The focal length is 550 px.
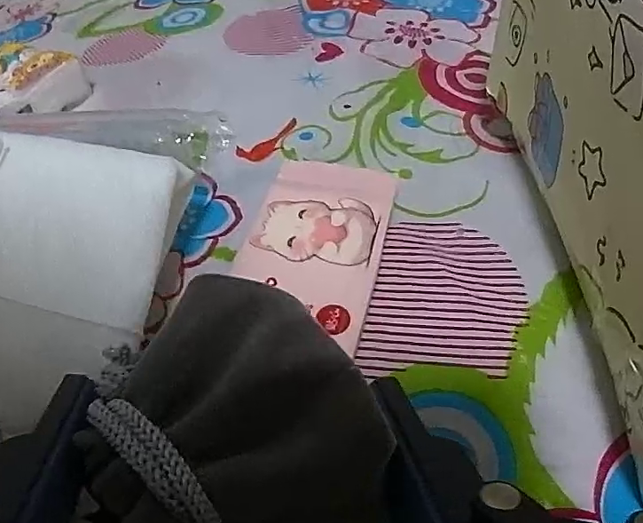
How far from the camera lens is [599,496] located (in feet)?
0.35

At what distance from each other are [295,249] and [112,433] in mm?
79

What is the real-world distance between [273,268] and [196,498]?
7.7 centimetres

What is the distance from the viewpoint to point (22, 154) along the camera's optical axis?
137 mm

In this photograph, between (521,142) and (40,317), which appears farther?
(521,142)

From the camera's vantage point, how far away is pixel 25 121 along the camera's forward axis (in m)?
0.18

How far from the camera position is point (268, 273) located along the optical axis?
14.6cm

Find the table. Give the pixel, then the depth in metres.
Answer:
(235, 15), 0.295 metres

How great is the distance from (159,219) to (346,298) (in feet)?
0.18

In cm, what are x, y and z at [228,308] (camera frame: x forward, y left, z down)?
(10.4, 1.8, 0.9)

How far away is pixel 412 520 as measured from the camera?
0.08m

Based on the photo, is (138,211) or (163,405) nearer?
(163,405)

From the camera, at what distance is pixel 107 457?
8.5 centimetres

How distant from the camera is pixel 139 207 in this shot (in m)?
0.14

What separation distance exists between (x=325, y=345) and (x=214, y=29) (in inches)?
9.58

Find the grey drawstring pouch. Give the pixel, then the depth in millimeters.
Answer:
(253, 388), 90 millimeters

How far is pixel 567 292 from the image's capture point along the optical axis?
0.486 ft

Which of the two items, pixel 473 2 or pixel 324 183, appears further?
pixel 473 2

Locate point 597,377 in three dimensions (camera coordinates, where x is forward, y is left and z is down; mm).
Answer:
(129, -74, 30)
